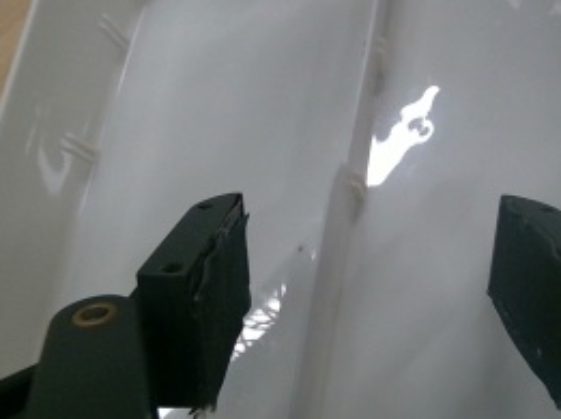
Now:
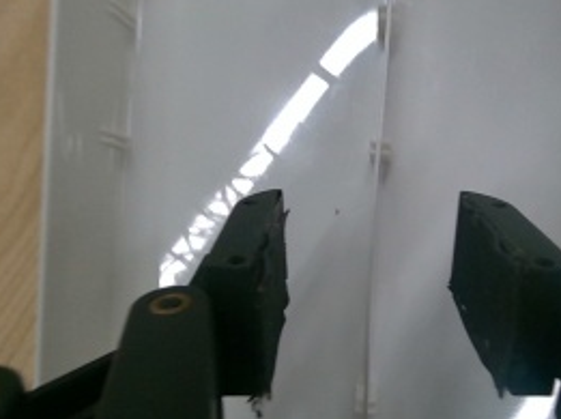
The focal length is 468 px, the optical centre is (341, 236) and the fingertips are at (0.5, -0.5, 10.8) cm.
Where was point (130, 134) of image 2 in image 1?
[100, 148]
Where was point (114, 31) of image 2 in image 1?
[103, 47]
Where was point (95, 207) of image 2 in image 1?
[44, 213]
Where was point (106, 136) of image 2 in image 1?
[74, 146]
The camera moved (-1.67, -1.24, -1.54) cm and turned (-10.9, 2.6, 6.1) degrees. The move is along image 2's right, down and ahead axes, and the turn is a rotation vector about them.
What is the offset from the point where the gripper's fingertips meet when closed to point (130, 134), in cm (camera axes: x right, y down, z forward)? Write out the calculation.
In image 1: (100, 148)
Lens distortion: small
With the camera's turn undone = (100, 148) rotated by (10.9, -2.6, -6.1) degrees = (45, 78)
Shift in x = 45 - 130 = -85 px
Pixels from centre = 45 - 341 = -296 px
Depth = (focal length * move right - pixels from centre * move ahead) / shift = (468 * (-1.67) - (-296) * (-1.54)) / (-85) = (-781.56 - 455.84) / (-85) = -1237.4 / (-85) = 14.6 cm
Right of the camera = (x - centre x) * depth / focal length = (130 - 341) * 14.6 / 468 = -6.6 cm
Down from the camera = (y - centre y) * depth / focal length = (134 - 236) * 14.6 / 468 = -3.2 cm
Offset = (right, down, depth) - fingertips = (-6.6, -3.2, 14.6) - (0.5, -0.5, 10.8) = (-7.1, -2.7, 3.8) cm
Is that point where the fingertips would close? no
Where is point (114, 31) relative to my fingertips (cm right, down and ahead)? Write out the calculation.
In image 1: (103, 47)
Lens distortion: small
With the camera's turn undone = (103, 47) rotated by (10.9, -2.6, -6.1) degrees = (23, -41)
Shift in x = 23 - 114 = -91 px
Pixels from centre = 23 - 341 = -318 px
Depth = (focal length * move right - pixels from centre * move ahead) / shift = (468 * (-1.67) - (-318) * (-1.54)) / (-91) = (-781.56 - 489.72) / (-91) = -1271.28 / (-91) = 14.0 cm
Right of the camera = (x - centre x) * depth / focal length = (114 - 341) * 14.0 / 468 = -6.8 cm
Down from the camera = (y - centre y) * depth / focal length = (31 - 236) * 14.0 / 468 = -6.1 cm
Offset = (right, down, depth) - fingertips = (-6.8, -6.1, 14.0) - (0.5, -0.5, 10.8) = (-7.3, -5.6, 3.2) cm
Is that point where the fingertips would close? no
